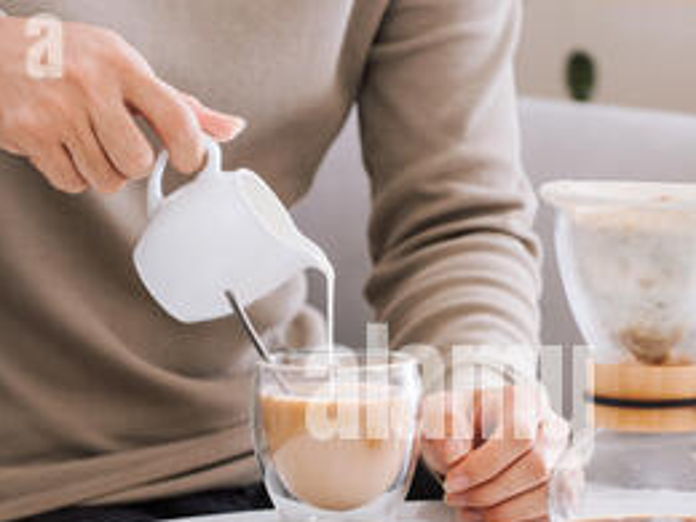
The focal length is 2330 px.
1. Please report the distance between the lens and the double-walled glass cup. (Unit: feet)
4.0
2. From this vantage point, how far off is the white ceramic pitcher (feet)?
4.1
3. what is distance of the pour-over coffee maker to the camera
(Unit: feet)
3.7
